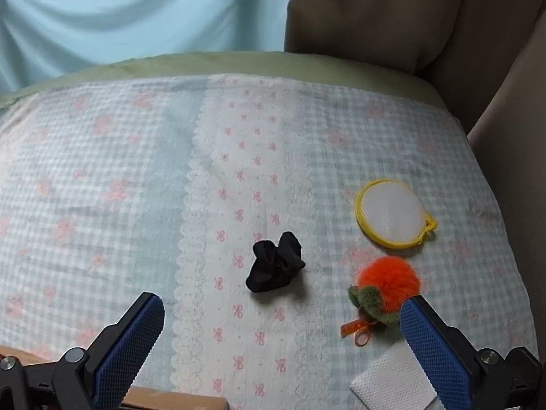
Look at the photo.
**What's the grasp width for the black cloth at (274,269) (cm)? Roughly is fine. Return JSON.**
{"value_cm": 6}

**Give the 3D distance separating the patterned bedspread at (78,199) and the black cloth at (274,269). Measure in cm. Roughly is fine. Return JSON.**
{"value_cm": 32}

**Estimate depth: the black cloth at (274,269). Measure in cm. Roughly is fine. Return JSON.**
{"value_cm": 31}

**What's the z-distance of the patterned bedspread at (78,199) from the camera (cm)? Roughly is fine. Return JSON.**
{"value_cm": 35}

